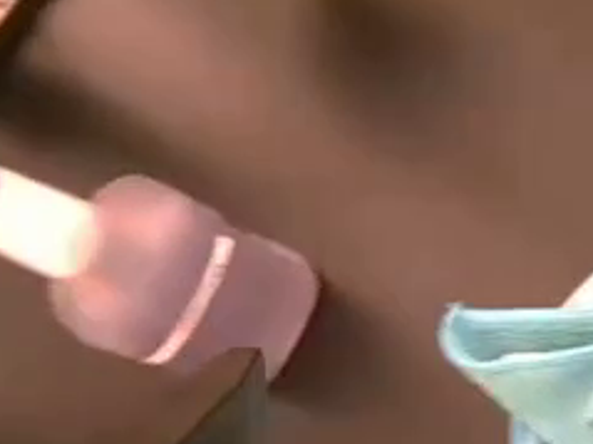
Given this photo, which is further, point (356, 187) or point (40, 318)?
point (40, 318)

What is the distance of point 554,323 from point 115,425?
0.350m

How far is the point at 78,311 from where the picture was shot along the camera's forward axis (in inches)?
16.03

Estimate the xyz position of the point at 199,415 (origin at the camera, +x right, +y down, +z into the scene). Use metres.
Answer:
(-0.009, 0.020, 0.083)

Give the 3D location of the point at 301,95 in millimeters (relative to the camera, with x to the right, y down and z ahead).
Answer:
(6, -88, 571)

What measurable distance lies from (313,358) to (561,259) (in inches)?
6.34

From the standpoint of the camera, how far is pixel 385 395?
457 millimetres

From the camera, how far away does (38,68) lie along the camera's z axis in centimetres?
74.1

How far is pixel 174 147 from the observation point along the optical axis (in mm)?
618

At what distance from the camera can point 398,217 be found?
496mm

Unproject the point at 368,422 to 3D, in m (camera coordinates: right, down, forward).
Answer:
(0.042, 0.115, 0.457)

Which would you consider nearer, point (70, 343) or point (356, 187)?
point (356, 187)

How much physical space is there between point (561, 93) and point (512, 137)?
0.039 meters

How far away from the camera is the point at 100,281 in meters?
0.392

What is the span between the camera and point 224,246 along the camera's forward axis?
423mm

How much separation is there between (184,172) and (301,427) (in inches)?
8.61

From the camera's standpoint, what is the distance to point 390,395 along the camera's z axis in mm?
456

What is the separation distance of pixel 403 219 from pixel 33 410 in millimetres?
307

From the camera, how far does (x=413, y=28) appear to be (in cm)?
54.2

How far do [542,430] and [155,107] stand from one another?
1.435 ft
